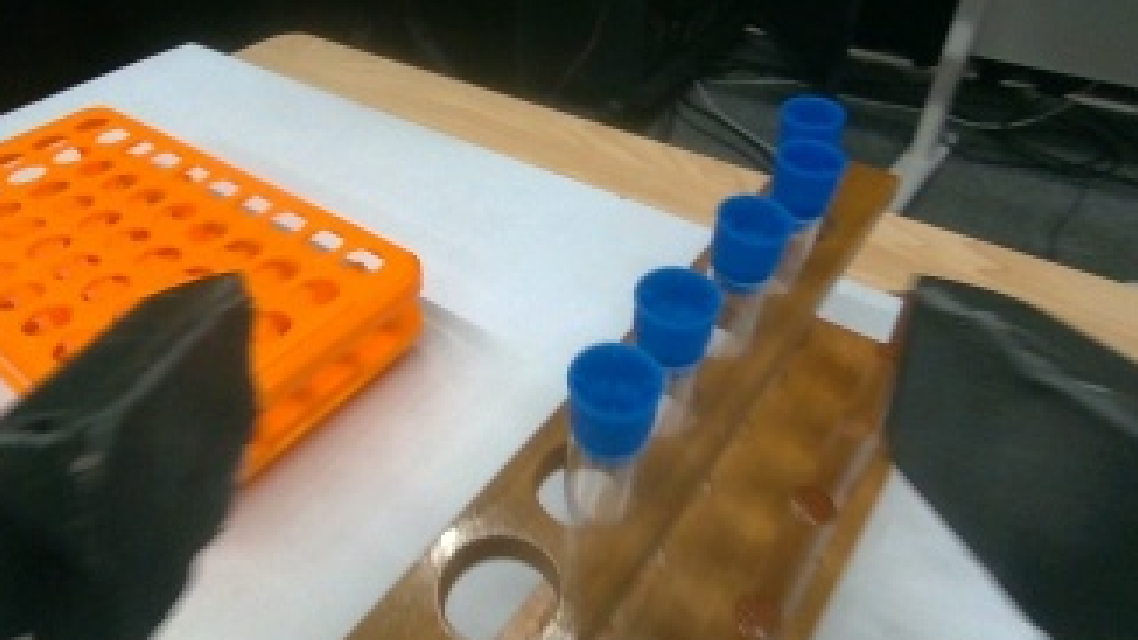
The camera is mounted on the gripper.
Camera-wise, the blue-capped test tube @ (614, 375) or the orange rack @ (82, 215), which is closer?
Going with the blue-capped test tube.
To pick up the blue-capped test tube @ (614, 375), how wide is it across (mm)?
I'd put it at 13 mm.
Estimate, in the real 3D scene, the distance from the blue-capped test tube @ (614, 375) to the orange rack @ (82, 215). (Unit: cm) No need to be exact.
It's about 28 cm.
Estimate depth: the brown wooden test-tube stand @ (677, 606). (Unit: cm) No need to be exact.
Somewhere near 21 cm.
